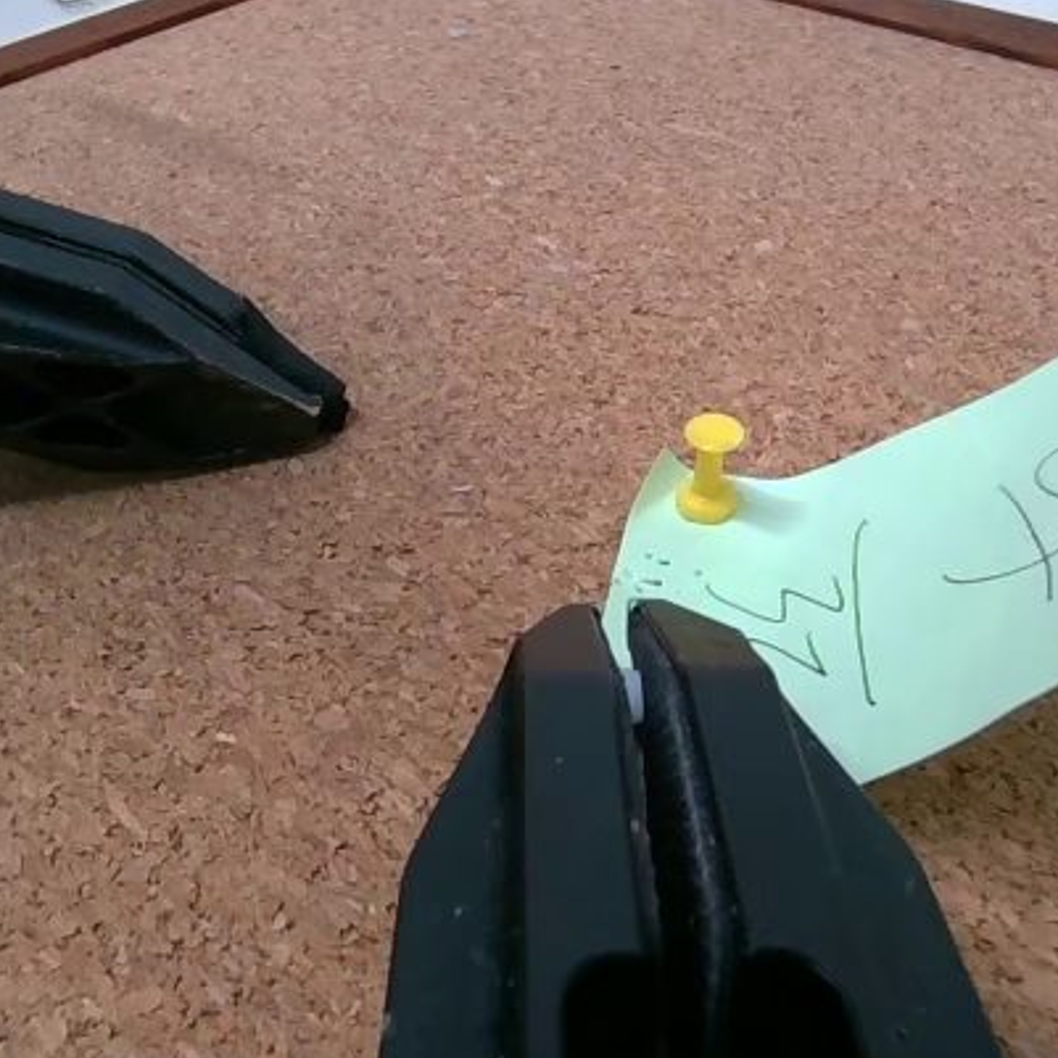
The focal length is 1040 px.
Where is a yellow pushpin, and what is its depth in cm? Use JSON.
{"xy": [711, 497], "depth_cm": 12.4}
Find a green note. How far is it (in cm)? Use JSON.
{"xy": [927, 581], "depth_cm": 10.6}
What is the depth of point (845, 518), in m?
0.12
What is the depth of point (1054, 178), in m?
0.18
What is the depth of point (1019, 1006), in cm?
8.4
